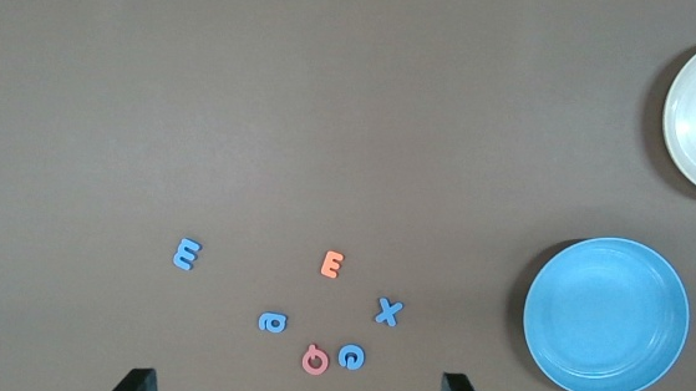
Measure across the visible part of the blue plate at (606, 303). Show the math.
True size ≈ 19.4 cm
Edge pixels: (524, 318), (687, 318)
Size in pixels = 687 − 524 = 163 px
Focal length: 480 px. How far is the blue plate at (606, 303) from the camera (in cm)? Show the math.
Distance from the camera = focal length × true size / size in pixels = 480 × 19.4 / 163 = 57.1 cm
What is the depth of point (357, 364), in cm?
61.0
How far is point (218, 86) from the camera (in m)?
0.61
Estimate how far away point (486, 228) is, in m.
0.60
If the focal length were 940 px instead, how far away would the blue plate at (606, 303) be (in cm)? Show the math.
Distance from the camera = focal length × true size / size in pixels = 940 × 19.4 / 163 = 111.9 cm
